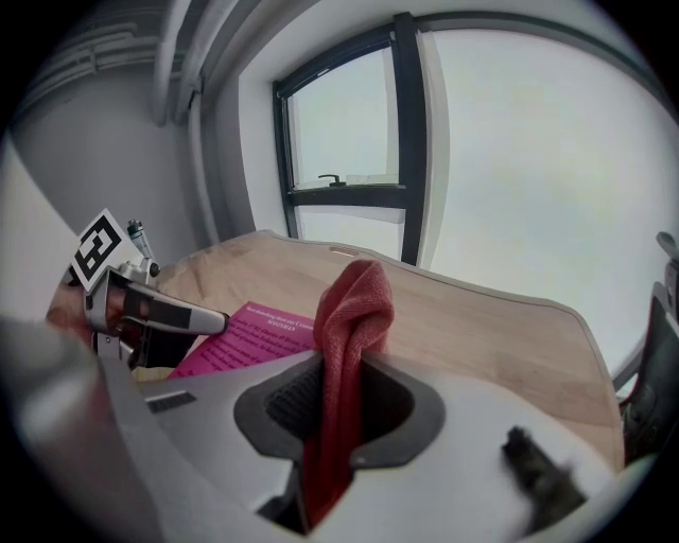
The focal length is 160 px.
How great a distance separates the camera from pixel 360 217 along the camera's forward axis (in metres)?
0.876

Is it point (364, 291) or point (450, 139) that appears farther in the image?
point (450, 139)

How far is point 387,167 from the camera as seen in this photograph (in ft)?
2.223

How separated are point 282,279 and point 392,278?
252mm

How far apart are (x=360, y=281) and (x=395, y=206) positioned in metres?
0.687

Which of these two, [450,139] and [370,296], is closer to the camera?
[370,296]

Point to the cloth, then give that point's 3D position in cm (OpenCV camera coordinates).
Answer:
(350, 318), at (0.6, 3.0, 9.4)

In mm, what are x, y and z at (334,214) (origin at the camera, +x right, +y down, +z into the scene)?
(-41, -345, 982)

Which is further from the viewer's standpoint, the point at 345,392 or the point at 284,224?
the point at 284,224

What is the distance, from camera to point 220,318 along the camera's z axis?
0.138 meters

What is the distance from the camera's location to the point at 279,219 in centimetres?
113.8

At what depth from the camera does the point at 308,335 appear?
14.1 cm

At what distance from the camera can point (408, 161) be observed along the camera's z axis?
530 millimetres

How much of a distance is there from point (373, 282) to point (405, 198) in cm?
64.1

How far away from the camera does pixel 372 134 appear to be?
645 millimetres

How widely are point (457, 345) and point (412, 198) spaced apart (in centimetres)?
57.5

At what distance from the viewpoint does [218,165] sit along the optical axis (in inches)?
43.13

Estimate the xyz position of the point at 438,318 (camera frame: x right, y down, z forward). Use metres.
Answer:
(0.157, 0.079, 0.230)
